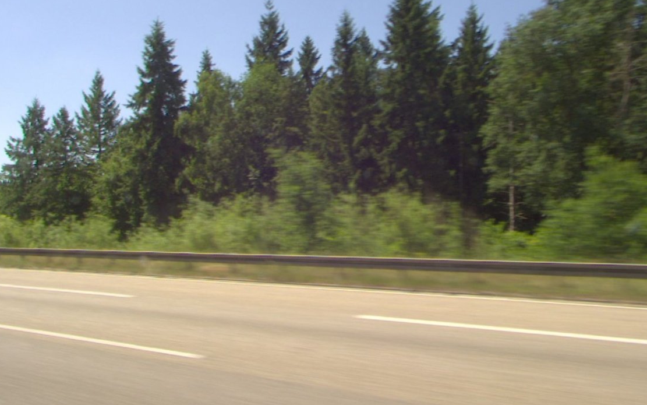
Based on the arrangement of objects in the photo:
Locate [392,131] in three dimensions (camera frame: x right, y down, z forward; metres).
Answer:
(5.68, -5.67, 47.88)

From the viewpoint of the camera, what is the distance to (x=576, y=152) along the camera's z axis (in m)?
35.1

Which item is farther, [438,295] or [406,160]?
[406,160]

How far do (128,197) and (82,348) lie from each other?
61.2 m

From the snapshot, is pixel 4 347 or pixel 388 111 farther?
pixel 388 111

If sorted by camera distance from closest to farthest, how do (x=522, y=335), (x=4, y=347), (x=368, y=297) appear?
(x=4, y=347)
(x=522, y=335)
(x=368, y=297)

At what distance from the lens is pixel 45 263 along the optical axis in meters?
23.1

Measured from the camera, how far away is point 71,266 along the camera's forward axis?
22046mm

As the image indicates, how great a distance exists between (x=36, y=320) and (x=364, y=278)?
27.8ft

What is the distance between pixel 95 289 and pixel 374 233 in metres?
11.7

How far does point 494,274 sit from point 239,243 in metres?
12.7

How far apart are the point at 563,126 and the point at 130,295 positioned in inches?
1377

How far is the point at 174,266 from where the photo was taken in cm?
1962

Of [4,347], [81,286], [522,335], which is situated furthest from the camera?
[81,286]

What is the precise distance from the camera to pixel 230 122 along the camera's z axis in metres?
61.2

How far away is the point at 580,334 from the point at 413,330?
7.93ft

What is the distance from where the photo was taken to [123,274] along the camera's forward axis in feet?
66.4

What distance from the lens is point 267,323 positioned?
9.46m

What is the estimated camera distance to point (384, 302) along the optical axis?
12.2 m

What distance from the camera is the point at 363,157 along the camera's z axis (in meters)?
47.9

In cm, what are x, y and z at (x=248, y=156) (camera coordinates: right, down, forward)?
(-787, -467, 6050)

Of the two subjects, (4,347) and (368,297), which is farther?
(368,297)

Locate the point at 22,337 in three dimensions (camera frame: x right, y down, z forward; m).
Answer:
(-4.28, 1.84, 8.03)
